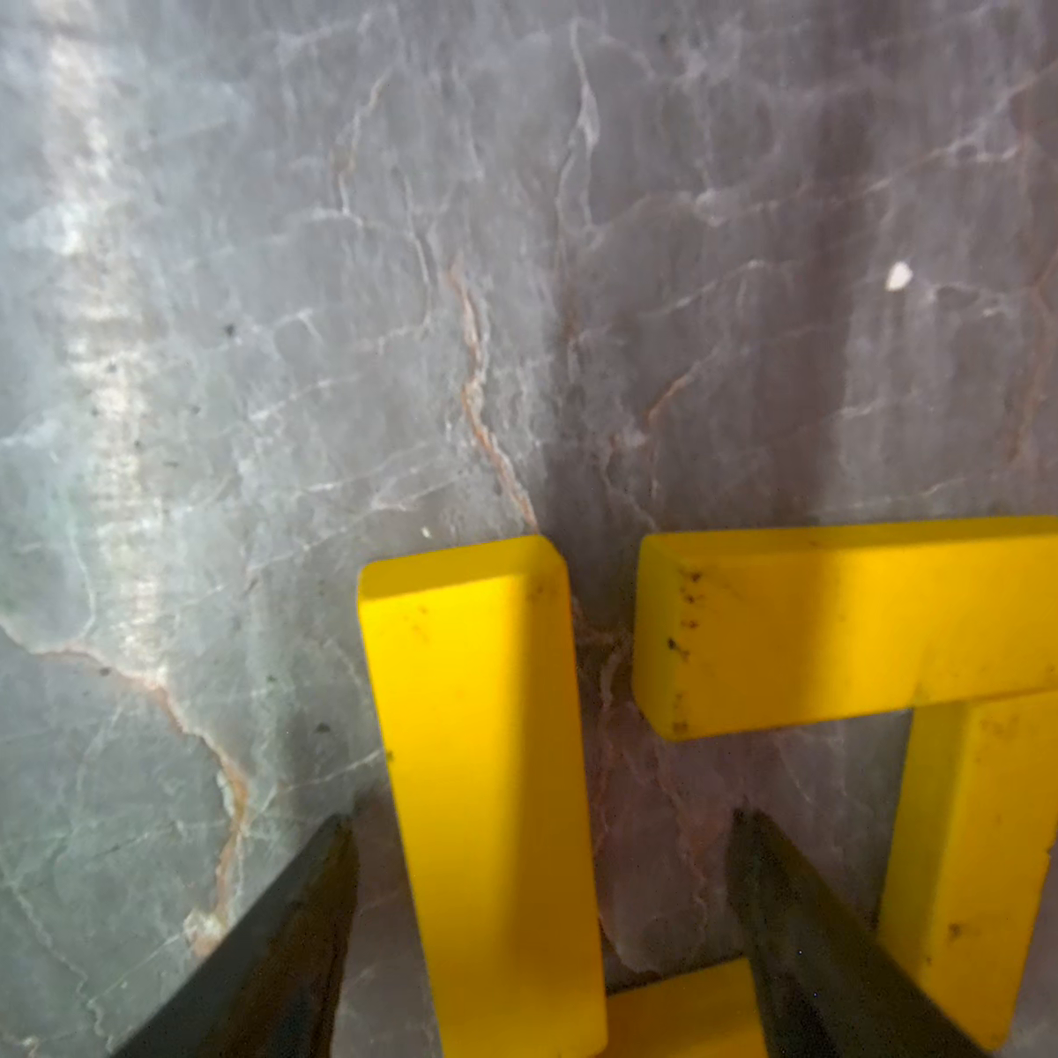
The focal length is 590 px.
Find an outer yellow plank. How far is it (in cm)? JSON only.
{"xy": [469, 611], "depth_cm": 8.3}
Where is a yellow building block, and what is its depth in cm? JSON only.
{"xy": [986, 777], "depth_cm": 11.9}
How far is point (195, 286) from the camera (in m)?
0.08
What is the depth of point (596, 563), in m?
0.10
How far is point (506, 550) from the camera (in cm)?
9.3
